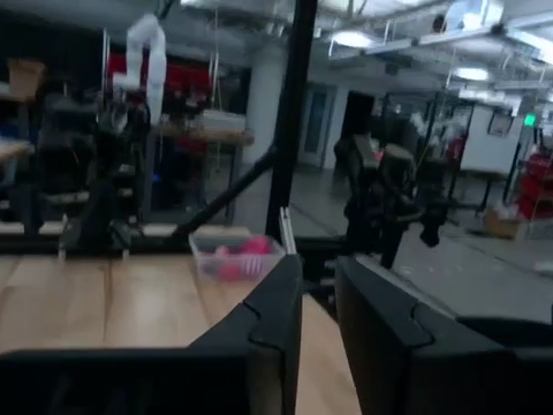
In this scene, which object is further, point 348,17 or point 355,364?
point 348,17

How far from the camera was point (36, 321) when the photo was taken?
0.493 meters

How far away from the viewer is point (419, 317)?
66 millimetres

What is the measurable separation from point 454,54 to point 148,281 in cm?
556.7

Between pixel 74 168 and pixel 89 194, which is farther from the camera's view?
pixel 89 194

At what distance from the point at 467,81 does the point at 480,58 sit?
333 mm

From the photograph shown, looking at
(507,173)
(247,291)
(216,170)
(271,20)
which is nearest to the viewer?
(247,291)

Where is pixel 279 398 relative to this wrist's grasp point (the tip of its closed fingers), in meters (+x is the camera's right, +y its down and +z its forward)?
(-0.012, 0.010, -0.052)

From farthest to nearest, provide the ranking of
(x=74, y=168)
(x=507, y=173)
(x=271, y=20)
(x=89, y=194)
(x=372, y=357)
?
(x=507, y=173), (x=271, y=20), (x=89, y=194), (x=74, y=168), (x=372, y=357)

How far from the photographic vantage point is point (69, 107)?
55.2 centimetres

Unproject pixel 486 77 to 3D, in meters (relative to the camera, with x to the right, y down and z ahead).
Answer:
(2.869, -1.769, 4.998)

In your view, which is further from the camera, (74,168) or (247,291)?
(247,291)

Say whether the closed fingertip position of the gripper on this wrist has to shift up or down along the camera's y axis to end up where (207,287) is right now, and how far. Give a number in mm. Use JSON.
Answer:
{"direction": "down", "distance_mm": 120}

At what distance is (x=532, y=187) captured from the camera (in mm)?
4749

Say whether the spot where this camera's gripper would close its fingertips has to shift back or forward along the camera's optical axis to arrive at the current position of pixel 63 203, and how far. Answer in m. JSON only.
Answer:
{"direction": "forward", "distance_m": 0.424}

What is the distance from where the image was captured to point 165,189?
3.476 m

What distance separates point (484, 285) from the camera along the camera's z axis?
3.162 m

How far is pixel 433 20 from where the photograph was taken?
185.87 inches

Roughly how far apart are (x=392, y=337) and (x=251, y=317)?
25 millimetres

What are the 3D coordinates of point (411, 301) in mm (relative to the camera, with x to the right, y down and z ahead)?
(27, 19, 74)

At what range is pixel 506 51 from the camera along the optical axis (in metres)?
4.836

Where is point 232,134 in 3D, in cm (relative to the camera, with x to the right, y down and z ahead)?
(-33.6, -55.6, 285.3)

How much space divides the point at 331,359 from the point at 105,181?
46.2cm

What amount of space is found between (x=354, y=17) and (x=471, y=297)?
12.277 feet

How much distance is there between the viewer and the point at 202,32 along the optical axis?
4559 mm

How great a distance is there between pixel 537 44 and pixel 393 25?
1.779 metres

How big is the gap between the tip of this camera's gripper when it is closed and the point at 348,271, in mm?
19
